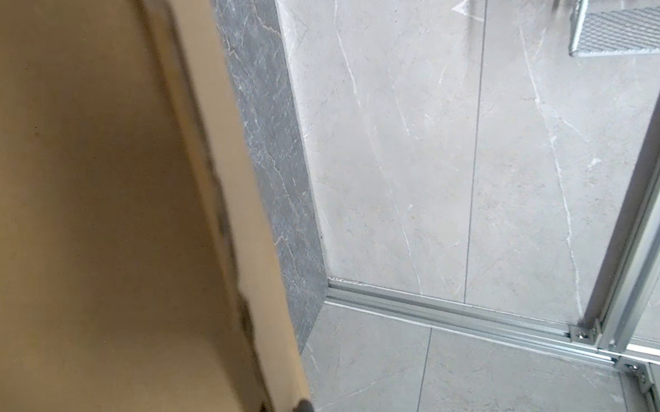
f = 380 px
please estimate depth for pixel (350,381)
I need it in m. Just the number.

0.609

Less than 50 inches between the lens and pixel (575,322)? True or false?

true

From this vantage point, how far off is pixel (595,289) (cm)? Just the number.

55.6

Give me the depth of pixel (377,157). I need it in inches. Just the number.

21.5

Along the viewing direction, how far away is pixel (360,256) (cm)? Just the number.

67.1

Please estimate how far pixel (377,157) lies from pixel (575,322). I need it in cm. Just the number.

37.4

